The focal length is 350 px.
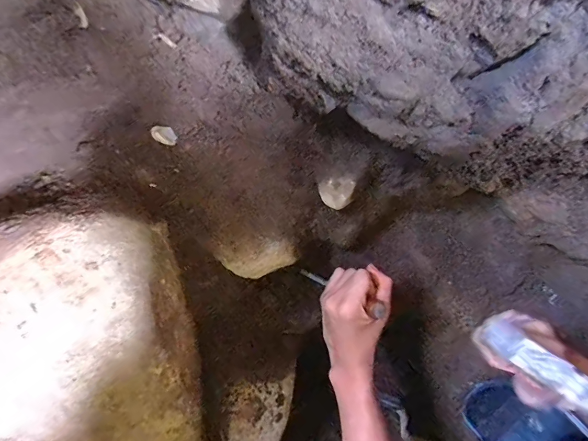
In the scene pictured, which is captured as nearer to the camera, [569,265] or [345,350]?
[345,350]

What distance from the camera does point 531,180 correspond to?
408mm

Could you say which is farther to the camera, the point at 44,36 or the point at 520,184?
the point at 520,184

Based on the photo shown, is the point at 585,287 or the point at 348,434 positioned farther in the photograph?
the point at 585,287

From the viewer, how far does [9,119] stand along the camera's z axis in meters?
0.385

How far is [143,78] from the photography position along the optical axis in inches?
15.90

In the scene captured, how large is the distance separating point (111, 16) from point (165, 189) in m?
0.195

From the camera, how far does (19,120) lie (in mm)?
392

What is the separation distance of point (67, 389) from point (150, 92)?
0.326 m

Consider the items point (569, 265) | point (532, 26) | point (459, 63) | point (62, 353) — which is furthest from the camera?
point (569, 265)

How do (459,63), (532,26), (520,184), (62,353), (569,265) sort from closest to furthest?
(532,26) → (459,63) → (62,353) → (520,184) → (569,265)

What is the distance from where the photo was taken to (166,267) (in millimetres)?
416

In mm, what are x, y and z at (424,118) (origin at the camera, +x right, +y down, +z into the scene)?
(123, -96, 319)

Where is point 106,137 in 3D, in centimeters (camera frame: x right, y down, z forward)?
(-23.6, -10.6, 45.9)

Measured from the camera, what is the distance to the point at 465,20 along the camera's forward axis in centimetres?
24.6

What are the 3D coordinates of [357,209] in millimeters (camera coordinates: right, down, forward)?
(89, -15, 478)

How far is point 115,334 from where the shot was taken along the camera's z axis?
34.8cm

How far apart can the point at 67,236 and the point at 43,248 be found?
2.1 cm

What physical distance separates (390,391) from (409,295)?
14.9cm

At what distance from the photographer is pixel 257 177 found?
451mm

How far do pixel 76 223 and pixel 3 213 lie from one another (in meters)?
0.124

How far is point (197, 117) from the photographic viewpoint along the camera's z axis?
45.7 centimetres

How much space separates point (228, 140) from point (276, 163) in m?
0.070
